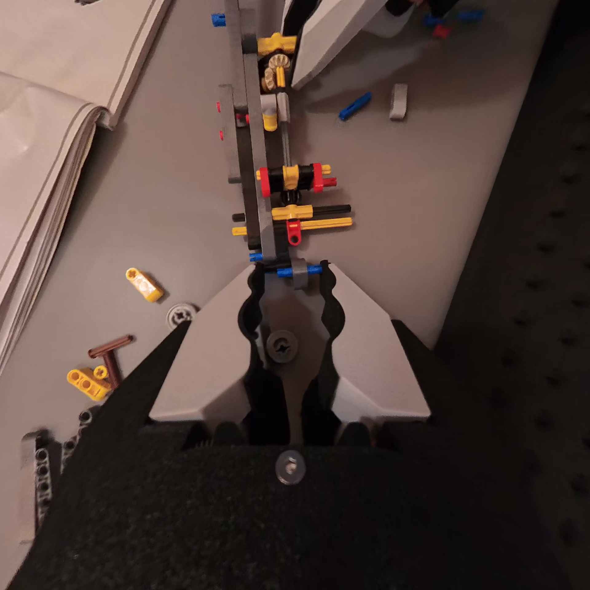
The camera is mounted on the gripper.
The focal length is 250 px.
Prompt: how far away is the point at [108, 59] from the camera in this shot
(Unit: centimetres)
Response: 16.6 centimetres

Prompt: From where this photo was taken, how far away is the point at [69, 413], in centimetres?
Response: 14.4 centimetres

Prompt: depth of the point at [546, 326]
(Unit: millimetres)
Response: 127 millimetres

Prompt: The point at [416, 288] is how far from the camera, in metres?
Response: 0.151 metres

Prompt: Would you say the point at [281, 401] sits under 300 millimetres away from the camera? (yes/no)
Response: yes

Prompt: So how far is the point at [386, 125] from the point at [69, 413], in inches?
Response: 10.4 inches

